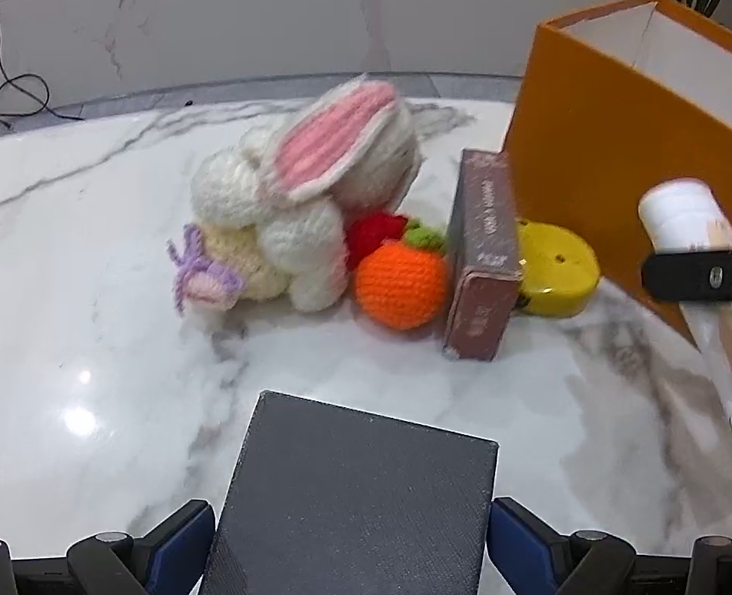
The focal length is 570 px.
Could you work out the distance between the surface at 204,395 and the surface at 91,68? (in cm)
~113.1 cm
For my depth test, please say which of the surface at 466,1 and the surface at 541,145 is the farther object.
The surface at 466,1 lies farther out.
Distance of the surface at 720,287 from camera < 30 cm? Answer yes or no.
yes
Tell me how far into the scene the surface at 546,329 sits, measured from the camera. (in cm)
The camera is 27.8 cm from the surface at 546,329.
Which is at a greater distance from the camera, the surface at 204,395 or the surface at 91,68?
The surface at 91,68 is farther.
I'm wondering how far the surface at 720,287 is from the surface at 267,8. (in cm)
My estimate is 115.4 cm.
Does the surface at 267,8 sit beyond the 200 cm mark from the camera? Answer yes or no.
no
